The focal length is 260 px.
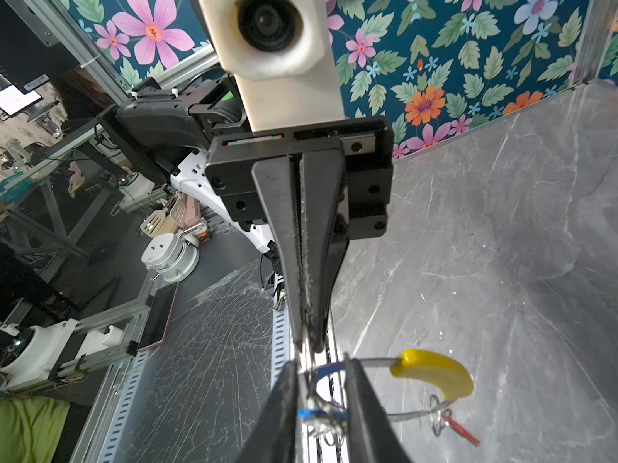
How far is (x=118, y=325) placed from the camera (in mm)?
770

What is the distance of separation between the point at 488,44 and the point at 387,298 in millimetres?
596

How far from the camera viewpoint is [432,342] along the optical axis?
410mm

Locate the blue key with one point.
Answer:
(309, 413)

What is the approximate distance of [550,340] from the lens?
348mm

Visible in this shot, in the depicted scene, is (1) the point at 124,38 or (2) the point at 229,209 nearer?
(2) the point at 229,209

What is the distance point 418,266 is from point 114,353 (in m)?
0.746

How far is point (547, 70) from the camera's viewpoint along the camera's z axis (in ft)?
2.021

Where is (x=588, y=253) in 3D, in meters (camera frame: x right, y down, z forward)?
(0.434, 0.033, 0.385)

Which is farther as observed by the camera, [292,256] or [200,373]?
[200,373]

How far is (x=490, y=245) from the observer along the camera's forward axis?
0.455 meters

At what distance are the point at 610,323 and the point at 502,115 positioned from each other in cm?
56.9

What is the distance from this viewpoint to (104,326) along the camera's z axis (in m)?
0.778

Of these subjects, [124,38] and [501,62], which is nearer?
[124,38]

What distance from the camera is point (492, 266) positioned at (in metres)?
0.435

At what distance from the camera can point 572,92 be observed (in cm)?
57.8

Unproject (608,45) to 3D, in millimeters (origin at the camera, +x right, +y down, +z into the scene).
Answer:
(679, -396, 543)

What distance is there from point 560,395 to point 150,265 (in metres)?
0.851
